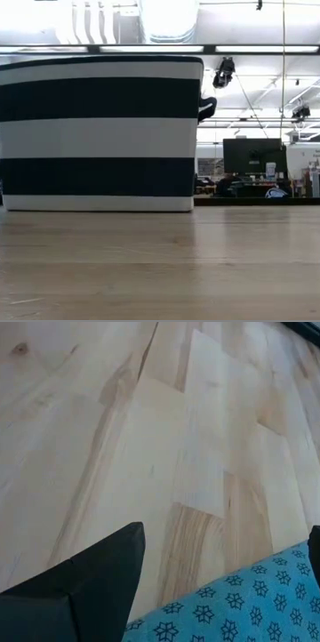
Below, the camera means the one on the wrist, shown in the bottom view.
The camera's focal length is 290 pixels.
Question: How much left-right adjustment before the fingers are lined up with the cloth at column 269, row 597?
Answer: Right 29 mm

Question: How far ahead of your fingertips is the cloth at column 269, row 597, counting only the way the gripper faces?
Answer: 35 mm

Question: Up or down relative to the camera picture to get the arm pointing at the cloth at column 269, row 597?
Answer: Down

